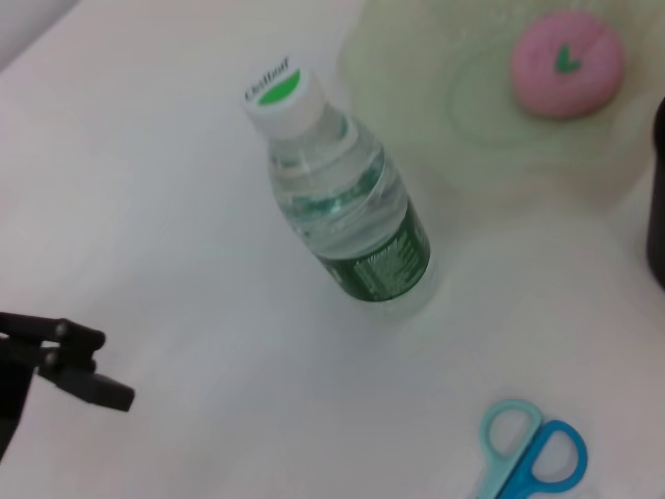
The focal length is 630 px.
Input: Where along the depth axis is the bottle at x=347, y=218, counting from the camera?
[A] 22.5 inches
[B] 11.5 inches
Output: B
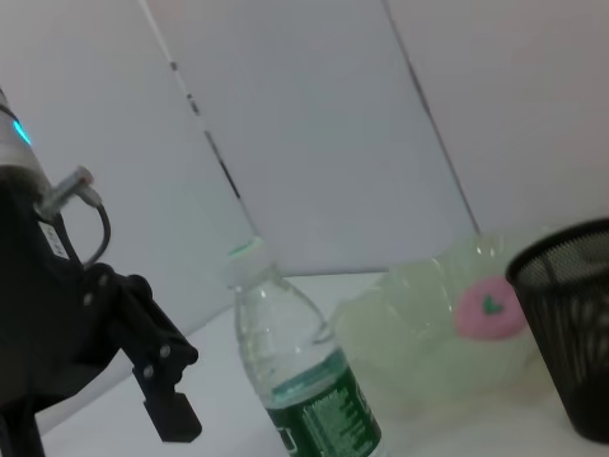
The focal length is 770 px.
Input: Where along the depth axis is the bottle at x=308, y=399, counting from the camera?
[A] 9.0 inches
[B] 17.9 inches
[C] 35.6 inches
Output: B
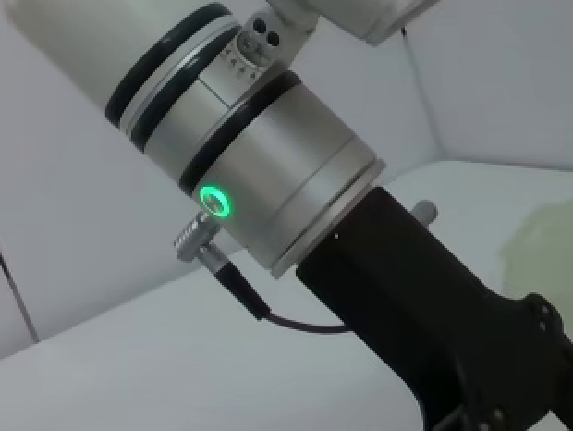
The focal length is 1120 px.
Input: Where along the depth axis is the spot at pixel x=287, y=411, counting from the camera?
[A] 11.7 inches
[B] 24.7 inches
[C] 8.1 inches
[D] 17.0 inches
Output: B
